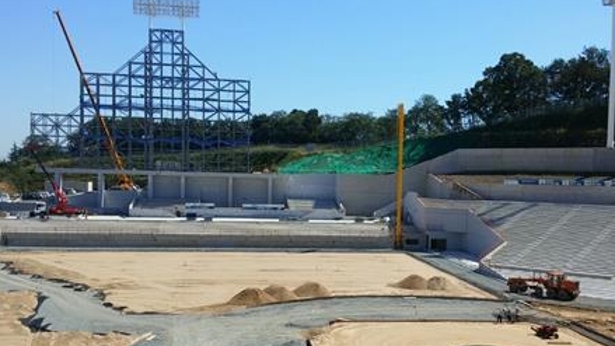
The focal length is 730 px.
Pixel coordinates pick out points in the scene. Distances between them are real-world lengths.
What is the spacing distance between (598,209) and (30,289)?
1486 inches

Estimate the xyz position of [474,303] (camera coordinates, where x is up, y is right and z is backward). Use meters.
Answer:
(-6.24, 7.98, -34.60)

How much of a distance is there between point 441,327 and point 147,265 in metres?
23.2

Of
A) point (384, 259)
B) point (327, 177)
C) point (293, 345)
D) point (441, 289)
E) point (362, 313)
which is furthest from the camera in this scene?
point (327, 177)

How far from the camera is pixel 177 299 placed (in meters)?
35.1

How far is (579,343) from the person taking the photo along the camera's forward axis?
26035 millimetres

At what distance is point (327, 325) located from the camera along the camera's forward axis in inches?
1142

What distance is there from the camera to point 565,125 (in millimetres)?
79208

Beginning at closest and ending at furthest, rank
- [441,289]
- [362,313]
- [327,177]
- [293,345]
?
[293,345] < [362,313] < [441,289] < [327,177]

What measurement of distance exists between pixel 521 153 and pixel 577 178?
8.96 m

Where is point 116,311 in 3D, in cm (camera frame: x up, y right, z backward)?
(-593, -813, -3140)

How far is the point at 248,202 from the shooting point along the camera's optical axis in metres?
73.2

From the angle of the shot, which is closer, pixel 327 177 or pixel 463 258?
pixel 463 258

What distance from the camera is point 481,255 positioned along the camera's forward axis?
2012 inches

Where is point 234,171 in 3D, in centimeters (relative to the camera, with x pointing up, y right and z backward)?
(13, -755, -7646)

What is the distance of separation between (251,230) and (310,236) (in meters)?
4.62

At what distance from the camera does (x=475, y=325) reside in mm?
29402

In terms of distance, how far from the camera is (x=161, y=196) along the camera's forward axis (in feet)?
237

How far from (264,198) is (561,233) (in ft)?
107

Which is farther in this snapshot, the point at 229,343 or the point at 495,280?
the point at 495,280

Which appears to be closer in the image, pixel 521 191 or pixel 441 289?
pixel 441 289

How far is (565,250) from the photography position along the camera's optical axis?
1796 inches

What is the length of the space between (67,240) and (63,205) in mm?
12927
